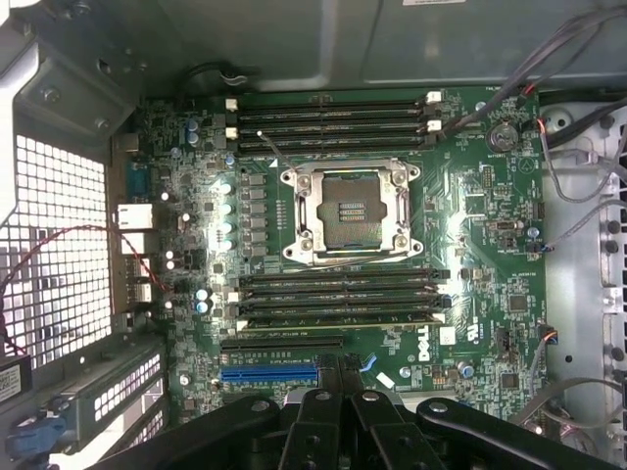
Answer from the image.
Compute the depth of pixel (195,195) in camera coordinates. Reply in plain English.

Its depth is about 29.1 cm.

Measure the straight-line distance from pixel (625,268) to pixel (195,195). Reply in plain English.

About 33.7 cm.

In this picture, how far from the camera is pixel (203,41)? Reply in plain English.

Approximately 22.3 cm.

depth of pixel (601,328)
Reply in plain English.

Its depth is about 30.7 cm.

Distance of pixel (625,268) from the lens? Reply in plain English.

That's 29.7 cm.

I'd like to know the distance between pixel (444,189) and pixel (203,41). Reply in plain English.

Just about 19.2 cm.

